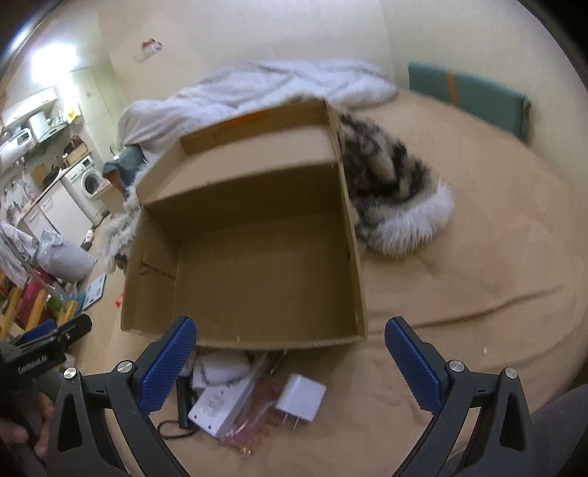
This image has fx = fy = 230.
1. What depth does the camera see the white flat charger box located at <221, 404> at, in millimetres?
The depth is 200mm.
2. What depth does the camera see the furry black-and-white blanket located at <393, 191> at, in millimetres?
The depth is 330mm.
3. What depth does the camera see the white plug adapter located at <301, 398> at, in millimetres?
The depth is 192mm.
4. What depth does the camera see the white duvet located at <265, 88> at, in millimetres?
The depth is 966mm.
